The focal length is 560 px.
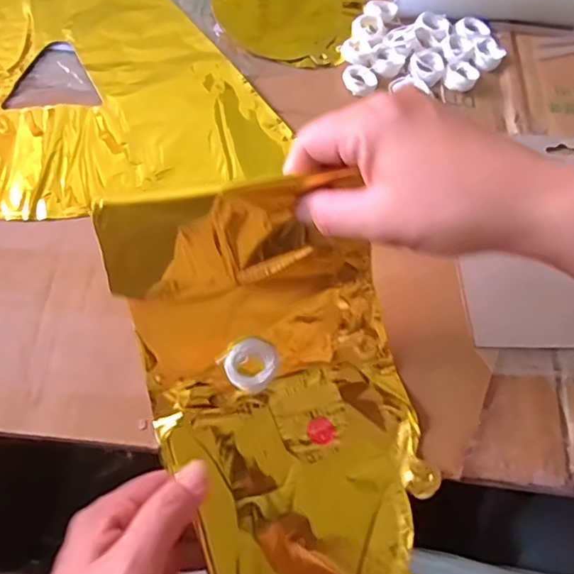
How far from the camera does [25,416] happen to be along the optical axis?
0.331 meters

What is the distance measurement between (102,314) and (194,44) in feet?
0.768

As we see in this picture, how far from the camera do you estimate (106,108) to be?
40.9 cm

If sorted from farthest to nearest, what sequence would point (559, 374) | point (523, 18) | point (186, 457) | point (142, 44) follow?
1. point (523, 18)
2. point (142, 44)
3. point (559, 374)
4. point (186, 457)

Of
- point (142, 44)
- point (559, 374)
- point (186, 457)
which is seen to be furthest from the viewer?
point (142, 44)

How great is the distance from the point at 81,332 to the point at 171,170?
12.8cm

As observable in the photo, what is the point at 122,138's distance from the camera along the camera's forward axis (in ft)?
1.315

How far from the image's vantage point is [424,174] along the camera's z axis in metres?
0.225

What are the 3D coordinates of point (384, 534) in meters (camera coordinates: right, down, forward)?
(0.052, 0.132, 0.316)

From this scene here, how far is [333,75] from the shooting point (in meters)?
0.441

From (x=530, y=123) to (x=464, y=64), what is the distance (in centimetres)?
7.2

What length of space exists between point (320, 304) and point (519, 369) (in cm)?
13.7

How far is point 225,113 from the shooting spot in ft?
1.356

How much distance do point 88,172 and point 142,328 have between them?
0.149 metres

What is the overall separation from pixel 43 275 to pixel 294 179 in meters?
0.194

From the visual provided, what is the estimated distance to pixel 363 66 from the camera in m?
0.437

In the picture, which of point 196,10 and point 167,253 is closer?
point 167,253

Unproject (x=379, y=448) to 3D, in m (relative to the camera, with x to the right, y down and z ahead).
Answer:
(0.053, 0.092, 0.332)

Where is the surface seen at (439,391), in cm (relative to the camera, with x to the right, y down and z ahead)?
(9.3, 6.3, 35.0)

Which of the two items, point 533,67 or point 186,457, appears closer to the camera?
point 186,457

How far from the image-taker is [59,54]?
1.412 feet

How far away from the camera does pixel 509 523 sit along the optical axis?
25.10 inches

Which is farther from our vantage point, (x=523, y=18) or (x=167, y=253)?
(x=523, y=18)
